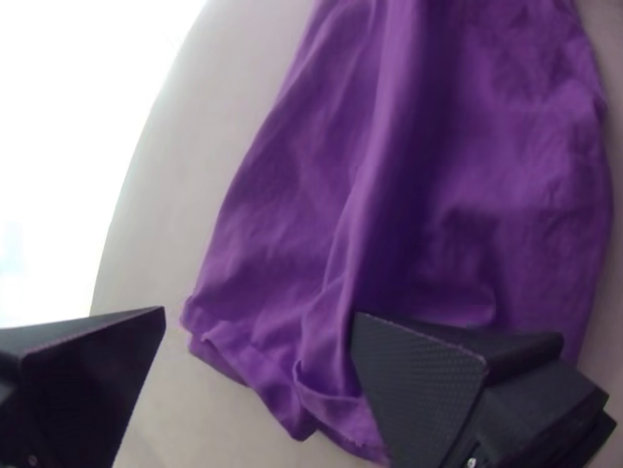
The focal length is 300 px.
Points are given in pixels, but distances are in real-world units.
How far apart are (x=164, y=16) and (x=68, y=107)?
237 mm

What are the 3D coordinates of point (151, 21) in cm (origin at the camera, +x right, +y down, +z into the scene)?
(-25.1, -37.5, 36.4)

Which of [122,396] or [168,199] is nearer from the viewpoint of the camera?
[122,396]

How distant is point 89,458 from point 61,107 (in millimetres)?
467

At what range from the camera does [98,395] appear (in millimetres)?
52

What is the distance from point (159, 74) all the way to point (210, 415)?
0.399m

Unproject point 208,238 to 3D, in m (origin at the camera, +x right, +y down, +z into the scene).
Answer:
(-0.077, 0.003, 0.213)

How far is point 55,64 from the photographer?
0.262 m

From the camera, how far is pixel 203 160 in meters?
0.234

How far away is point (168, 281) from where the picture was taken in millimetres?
227

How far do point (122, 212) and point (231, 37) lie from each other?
23.1 centimetres

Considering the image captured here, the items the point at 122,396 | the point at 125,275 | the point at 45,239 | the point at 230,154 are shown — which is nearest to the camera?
the point at 122,396

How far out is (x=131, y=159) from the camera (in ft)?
0.998

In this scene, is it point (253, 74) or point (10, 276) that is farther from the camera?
point (10, 276)

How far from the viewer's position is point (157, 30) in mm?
380

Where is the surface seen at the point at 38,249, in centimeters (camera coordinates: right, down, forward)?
(-40.6, 2.1, 31.0)

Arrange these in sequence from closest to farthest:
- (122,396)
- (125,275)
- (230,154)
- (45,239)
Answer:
1. (122,396)
2. (230,154)
3. (125,275)
4. (45,239)

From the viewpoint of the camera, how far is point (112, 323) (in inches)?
2.45

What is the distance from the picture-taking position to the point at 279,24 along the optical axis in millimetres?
227

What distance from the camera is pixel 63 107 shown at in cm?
29.7

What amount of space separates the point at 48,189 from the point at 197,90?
0.284 meters

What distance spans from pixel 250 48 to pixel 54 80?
1.040 feet
